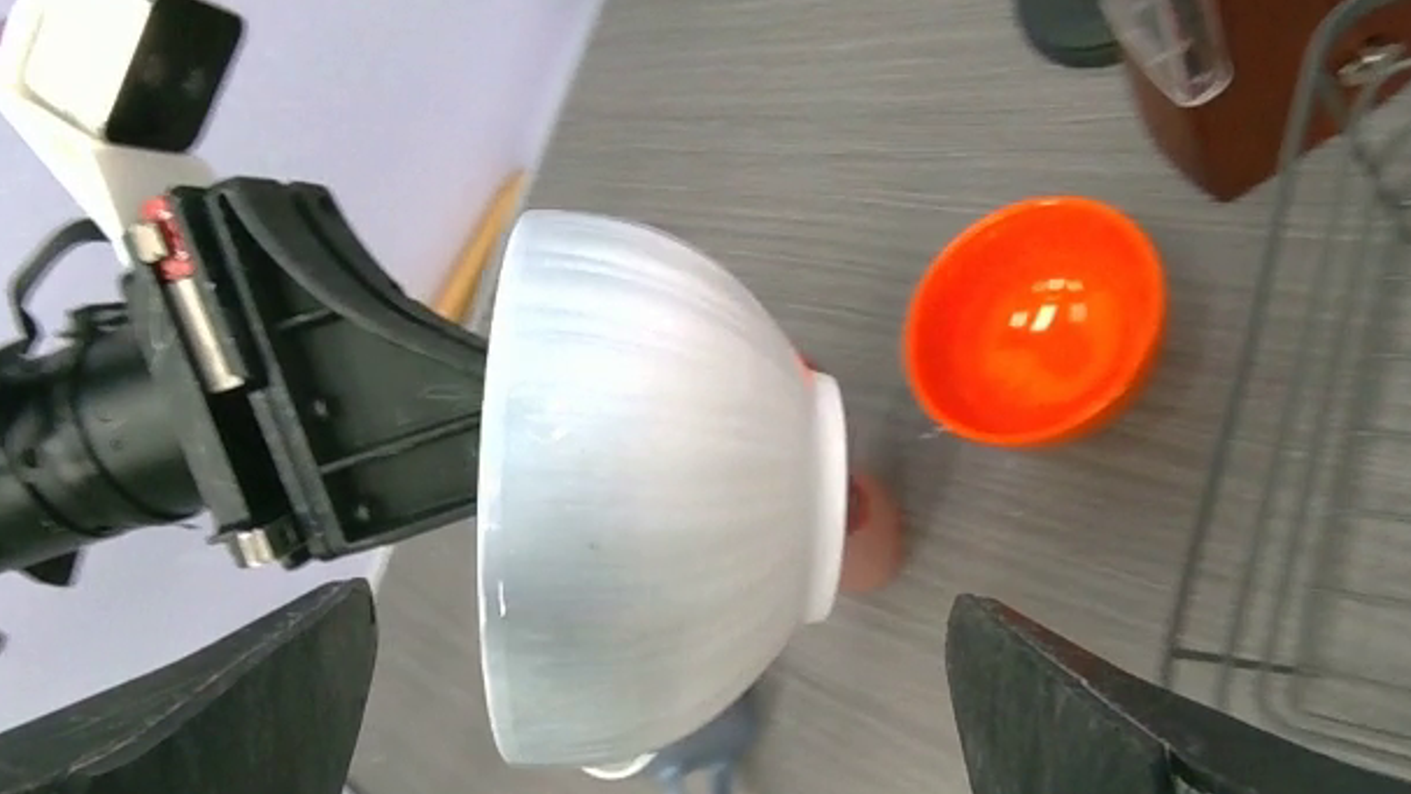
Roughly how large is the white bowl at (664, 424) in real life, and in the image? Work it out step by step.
Real span ≈ 9.6 cm
Opposite edges: (651, 750), (673, 238)
Span in the image = √((673 − 651)² + (750 − 238)²) = 512 px
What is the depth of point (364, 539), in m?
0.267
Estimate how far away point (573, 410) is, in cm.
16.4
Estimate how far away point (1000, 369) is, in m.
0.462
